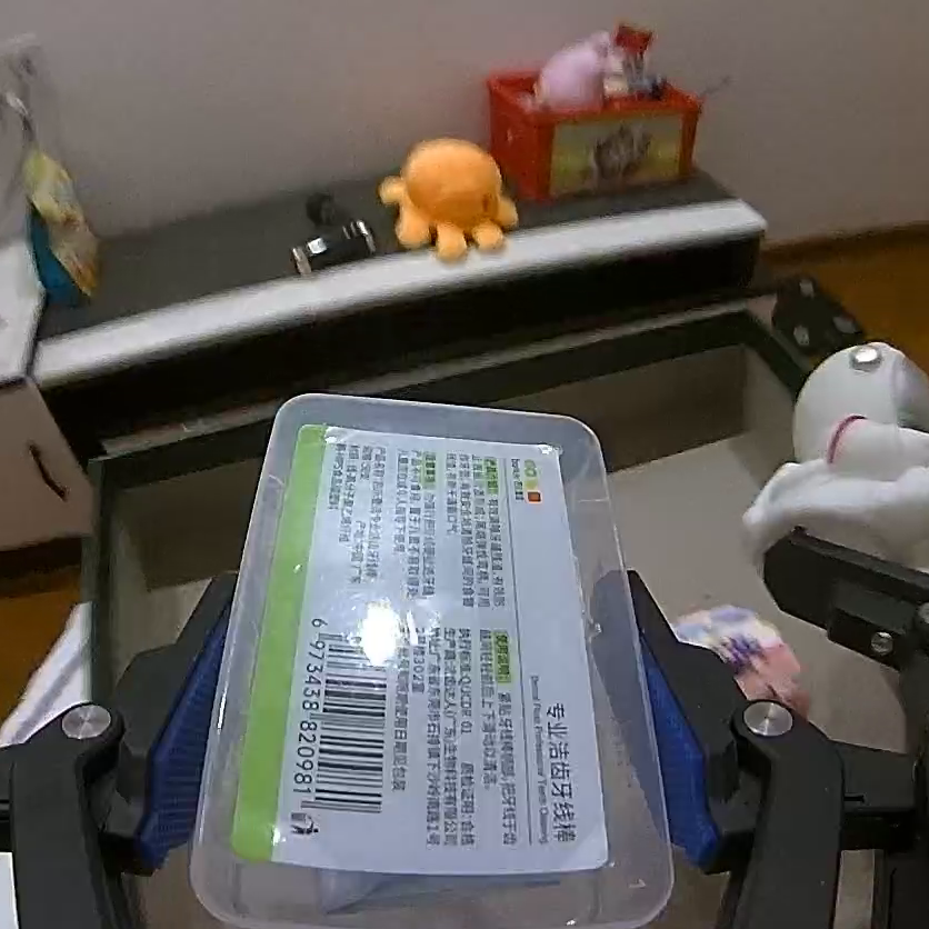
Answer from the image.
Q: If the hand sits mid-frame, which side of it, left or right, has more room to spare because of the red box at pixel <630, 140>?
A: left
Q: To tow the red box at pixel <630, 140> toward the nearer side edge of the picture, do you pull it left?
A: no
